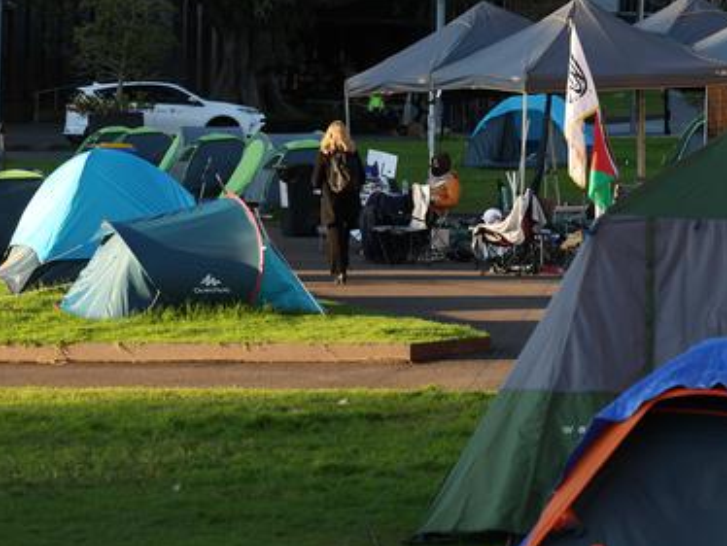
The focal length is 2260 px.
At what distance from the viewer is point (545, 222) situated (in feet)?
89.0

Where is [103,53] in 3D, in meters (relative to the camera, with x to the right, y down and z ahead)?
(-6.74, -5.70, 58.72)

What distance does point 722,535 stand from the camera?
8.81 m

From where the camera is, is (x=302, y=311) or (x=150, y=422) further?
(x=302, y=311)

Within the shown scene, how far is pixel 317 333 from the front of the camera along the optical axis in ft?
64.2

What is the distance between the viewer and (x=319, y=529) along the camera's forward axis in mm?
11634

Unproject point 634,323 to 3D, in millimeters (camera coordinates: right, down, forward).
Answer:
(1378, 257, 11445)

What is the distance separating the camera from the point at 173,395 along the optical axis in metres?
16.5

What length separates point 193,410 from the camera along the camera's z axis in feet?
50.7

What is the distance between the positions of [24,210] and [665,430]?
17.7m

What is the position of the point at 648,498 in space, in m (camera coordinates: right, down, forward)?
(1.13, 0.89, 8.93)

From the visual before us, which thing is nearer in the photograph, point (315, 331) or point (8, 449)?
point (8, 449)

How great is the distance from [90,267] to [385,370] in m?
4.42

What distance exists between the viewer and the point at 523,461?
1110 centimetres

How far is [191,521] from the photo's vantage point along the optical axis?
11881 mm

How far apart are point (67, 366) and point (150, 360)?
0.70 m

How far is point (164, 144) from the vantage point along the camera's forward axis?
3747 centimetres

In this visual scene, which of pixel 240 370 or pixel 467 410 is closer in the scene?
pixel 467 410

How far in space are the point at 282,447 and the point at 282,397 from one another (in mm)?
2191

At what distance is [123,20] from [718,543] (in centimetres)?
5012

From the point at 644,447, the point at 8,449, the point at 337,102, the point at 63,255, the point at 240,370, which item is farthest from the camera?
the point at 337,102

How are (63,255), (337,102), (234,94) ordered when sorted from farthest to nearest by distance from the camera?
(337,102) → (234,94) → (63,255)

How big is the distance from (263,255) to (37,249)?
351 centimetres
